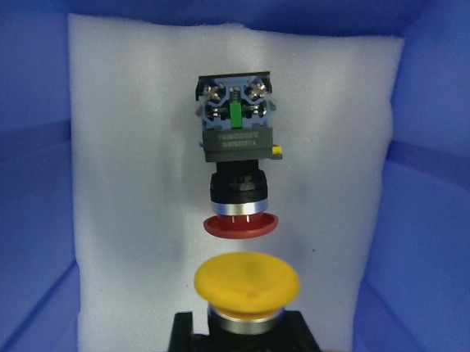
Prompt: What would you say the width of the yellow button at (244, 284) is?
Options: 40 millimetres | 22 millimetres | 72 millimetres
Response: 40 millimetres

